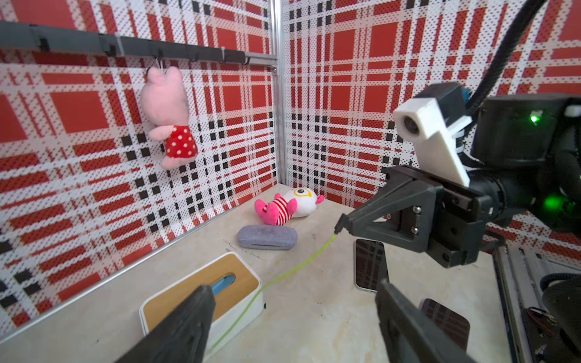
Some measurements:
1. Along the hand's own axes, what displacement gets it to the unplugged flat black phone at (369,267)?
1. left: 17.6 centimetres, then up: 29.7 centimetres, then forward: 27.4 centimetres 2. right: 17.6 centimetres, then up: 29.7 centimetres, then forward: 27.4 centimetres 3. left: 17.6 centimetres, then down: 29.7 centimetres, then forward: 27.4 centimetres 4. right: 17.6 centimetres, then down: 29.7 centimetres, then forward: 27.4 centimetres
4.
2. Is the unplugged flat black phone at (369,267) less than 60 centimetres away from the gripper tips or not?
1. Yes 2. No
1.
